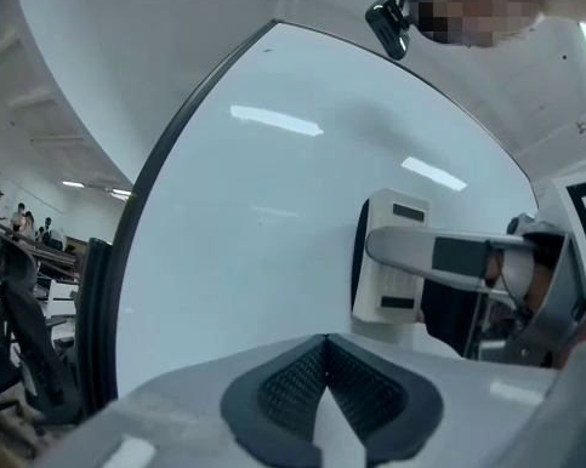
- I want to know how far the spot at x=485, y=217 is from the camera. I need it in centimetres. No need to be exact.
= 28
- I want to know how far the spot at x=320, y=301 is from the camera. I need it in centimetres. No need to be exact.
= 19
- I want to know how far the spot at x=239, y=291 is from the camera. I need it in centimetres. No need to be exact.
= 17
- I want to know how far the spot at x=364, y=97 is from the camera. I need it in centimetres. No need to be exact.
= 27
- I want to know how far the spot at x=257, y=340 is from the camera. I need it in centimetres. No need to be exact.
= 17
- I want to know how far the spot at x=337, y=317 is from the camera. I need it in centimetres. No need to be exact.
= 19
